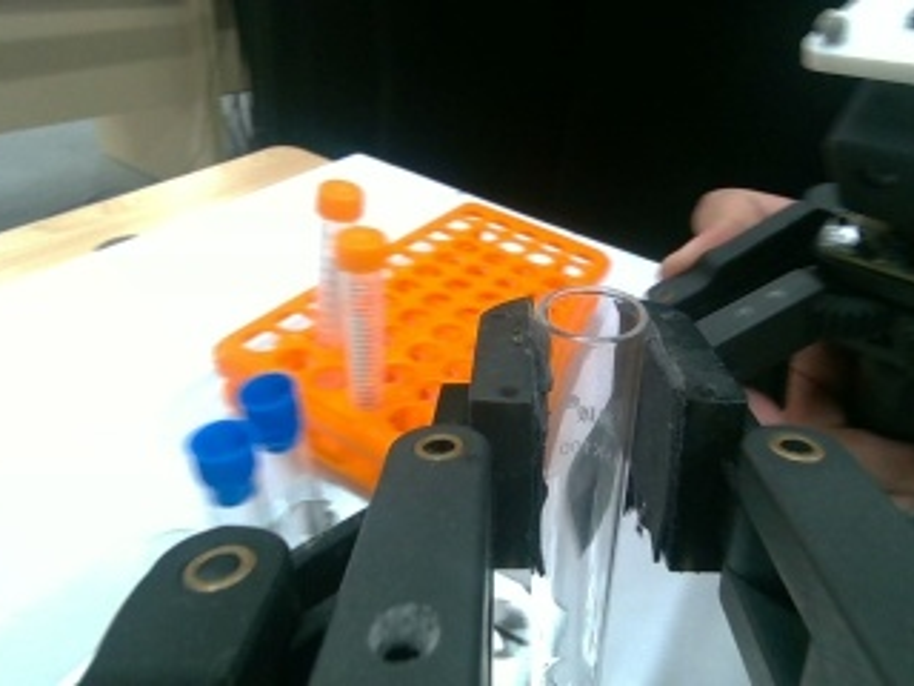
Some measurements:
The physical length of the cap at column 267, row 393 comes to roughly 2.2 cm.
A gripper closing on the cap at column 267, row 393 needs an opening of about 1.3 cm.
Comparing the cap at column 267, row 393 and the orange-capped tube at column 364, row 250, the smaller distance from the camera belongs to the cap.
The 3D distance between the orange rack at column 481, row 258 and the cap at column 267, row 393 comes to 24.8 cm.
